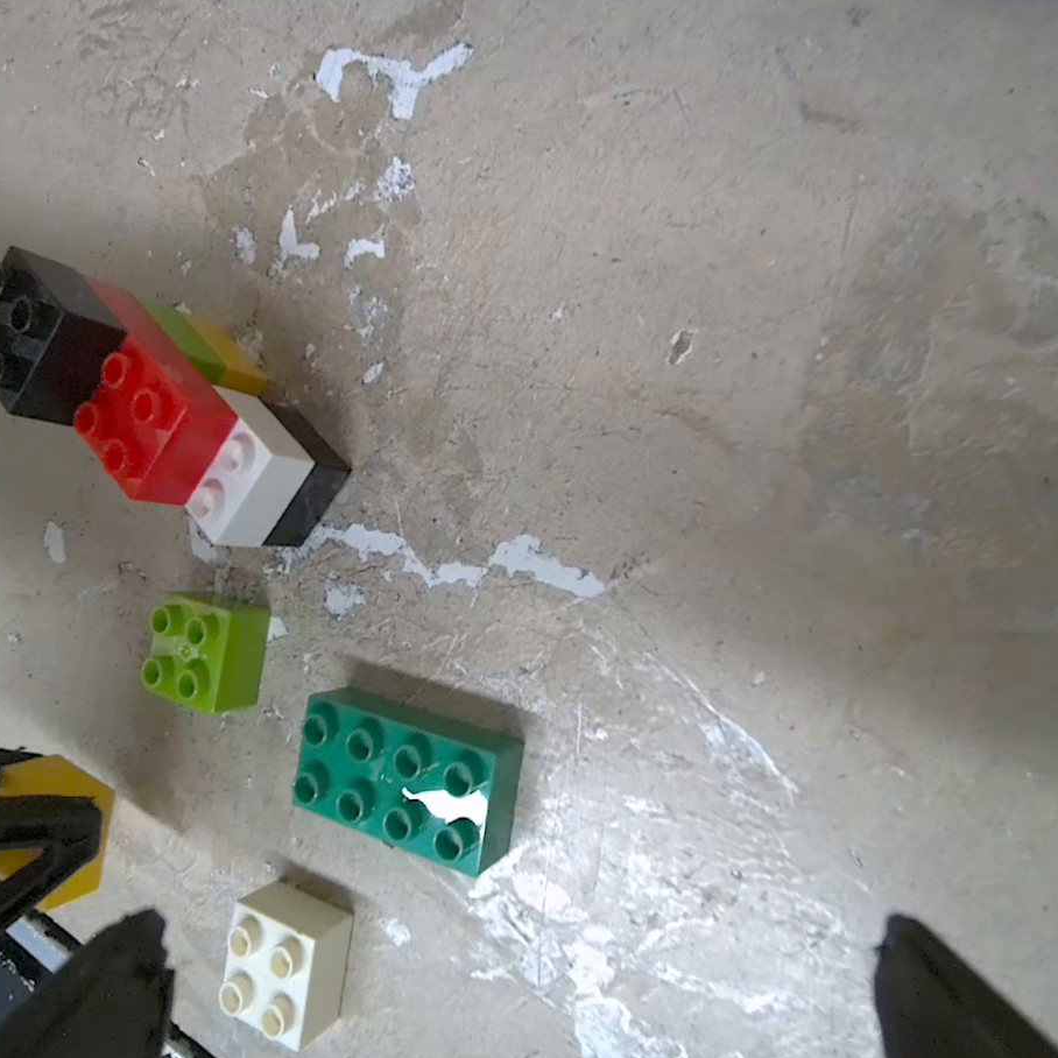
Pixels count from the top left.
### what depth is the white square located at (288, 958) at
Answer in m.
Approx. 0.228 meters

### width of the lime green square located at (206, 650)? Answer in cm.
Approx. 3.8 centimeters

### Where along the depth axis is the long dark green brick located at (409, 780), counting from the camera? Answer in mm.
Approx. 214 millimeters

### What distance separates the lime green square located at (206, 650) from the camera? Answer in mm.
Approx. 253 millimeters

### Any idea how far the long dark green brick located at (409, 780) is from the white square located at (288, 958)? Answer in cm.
Approx. 6.6 centimeters

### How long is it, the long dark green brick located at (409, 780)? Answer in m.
Approx. 0.065 meters

